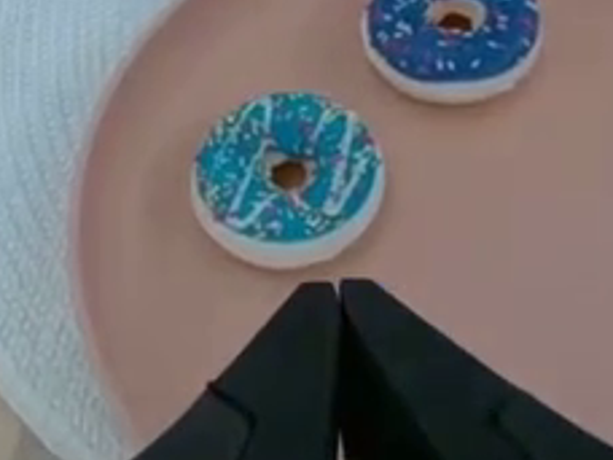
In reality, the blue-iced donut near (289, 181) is 4.8 centimetres wide.
